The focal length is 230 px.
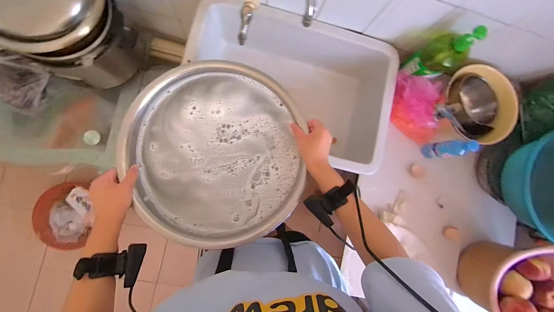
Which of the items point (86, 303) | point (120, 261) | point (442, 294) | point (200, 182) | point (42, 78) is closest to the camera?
point (442, 294)

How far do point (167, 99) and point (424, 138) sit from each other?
729 millimetres

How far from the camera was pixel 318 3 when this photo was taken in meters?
0.617

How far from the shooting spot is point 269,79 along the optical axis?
0.531 m

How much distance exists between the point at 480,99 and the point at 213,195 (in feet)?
2.790

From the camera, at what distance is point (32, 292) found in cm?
123.6

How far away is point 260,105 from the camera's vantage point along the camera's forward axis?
526 millimetres

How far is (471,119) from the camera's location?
2.412 ft

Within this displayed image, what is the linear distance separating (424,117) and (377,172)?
0.207 metres

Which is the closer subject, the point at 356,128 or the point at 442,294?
the point at 442,294

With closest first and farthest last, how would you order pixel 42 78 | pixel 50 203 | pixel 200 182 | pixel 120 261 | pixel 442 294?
pixel 442 294, pixel 120 261, pixel 200 182, pixel 42 78, pixel 50 203

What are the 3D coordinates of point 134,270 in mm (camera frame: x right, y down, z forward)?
(-256, 205, 417)

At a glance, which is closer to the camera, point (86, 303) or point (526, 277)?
point (86, 303)

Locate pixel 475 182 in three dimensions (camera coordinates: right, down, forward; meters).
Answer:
(0.662, 0.088, 0.776)

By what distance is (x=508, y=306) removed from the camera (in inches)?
23.01

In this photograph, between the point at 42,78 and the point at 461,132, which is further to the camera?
the point at 42,78

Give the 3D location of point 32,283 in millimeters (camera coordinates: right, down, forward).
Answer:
(-1299, 676, 1235)

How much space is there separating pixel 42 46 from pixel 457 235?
4.004 ft

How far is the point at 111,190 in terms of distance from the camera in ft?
1.401

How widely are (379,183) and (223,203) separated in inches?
19.65

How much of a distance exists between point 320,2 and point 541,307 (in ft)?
3.252

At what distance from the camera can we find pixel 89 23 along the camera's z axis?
553mm

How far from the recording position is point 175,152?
0.502m
